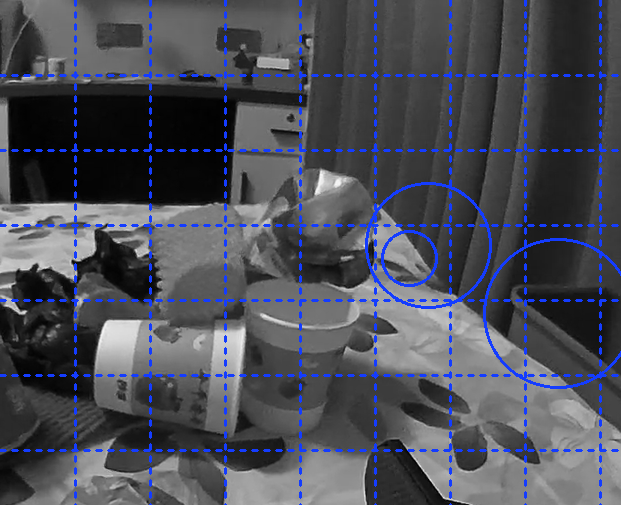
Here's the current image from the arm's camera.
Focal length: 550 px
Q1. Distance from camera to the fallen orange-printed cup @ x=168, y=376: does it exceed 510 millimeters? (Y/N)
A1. N

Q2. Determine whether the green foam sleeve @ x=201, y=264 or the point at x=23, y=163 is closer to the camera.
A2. the green foam sleeve @ x=201, y=264

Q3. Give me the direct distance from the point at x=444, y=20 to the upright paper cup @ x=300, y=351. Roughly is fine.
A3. 748 millimeters

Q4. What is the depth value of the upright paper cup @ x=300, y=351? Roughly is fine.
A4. 303 millimeters

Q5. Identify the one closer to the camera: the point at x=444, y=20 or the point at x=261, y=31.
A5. the point at x=444, y=20

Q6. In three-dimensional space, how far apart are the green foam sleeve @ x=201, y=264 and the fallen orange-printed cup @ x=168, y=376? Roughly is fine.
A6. 63 millimeters

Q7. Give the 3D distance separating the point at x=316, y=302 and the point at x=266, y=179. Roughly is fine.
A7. 1328 millimeters

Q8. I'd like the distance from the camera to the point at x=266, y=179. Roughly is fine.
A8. 1630 millimeters

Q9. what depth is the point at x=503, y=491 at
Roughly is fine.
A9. 302 millimeters

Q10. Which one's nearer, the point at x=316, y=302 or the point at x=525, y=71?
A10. the point at x=316, y=302

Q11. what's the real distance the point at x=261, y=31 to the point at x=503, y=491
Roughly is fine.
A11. 2030 millimeters

